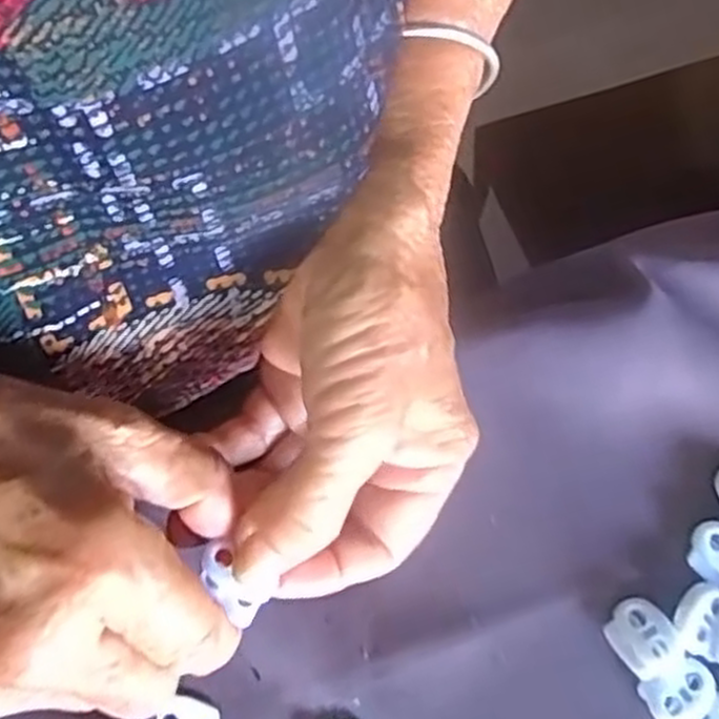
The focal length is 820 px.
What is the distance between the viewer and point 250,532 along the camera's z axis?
0.229 m

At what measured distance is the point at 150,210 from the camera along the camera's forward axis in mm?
210

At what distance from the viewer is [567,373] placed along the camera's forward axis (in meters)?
0.305

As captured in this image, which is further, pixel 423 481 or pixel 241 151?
pixel 423 481

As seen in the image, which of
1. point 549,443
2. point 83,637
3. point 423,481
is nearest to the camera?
point 83,637

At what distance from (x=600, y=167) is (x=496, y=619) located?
51.2cm

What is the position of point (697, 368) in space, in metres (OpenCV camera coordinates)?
(0.118, 0.001, 0.306)

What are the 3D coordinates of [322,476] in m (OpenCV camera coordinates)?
(-0.011, 0.029, 0.219)

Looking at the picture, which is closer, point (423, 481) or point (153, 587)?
point (153, 587)

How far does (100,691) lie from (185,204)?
0.122 metres

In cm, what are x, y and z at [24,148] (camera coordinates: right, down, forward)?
(-8.0, -5.0, 18.5)

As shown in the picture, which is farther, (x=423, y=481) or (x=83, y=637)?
(x=423, y=481)

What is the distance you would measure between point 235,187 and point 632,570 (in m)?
0.184

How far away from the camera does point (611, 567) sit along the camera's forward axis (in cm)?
29.1

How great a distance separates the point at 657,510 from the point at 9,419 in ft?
0.700

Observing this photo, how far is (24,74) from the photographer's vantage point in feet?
0.537

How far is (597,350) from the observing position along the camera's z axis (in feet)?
1.004

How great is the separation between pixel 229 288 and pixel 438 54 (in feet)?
0.319

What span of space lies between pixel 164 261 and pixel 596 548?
173mm

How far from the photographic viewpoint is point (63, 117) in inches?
6.93

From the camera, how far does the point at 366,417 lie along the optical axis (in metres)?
0.221

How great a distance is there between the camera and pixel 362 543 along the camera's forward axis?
25.6 centimetres

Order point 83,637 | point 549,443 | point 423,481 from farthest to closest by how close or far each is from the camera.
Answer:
point 549,443, point 423,481, point 83,637
